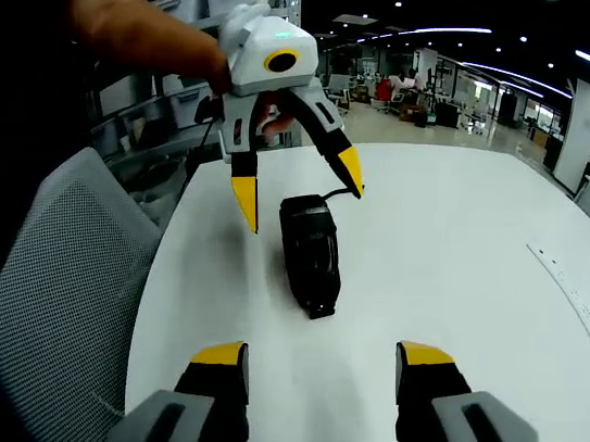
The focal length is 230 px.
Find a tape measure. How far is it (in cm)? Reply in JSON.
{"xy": [309, 253], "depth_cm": 18.2}
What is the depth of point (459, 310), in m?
0.204
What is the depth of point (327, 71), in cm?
447.0
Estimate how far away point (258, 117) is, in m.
0.201
